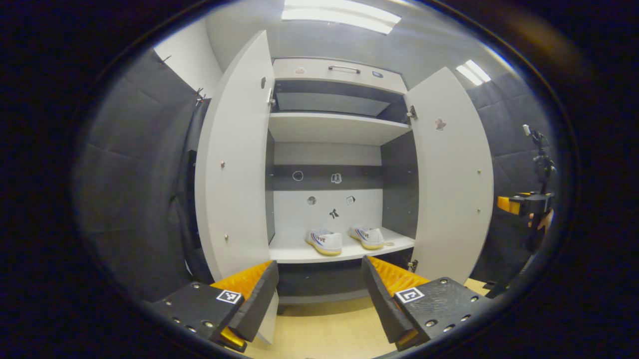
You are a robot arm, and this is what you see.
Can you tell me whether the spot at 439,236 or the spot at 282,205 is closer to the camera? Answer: spot at 439,236
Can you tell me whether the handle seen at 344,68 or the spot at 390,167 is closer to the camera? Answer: handle seen at 344,68
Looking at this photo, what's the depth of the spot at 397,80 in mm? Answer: 491
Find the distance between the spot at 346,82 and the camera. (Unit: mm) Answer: 472
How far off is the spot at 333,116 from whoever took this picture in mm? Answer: 442
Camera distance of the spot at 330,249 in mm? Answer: 460
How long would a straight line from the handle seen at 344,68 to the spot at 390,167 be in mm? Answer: 519
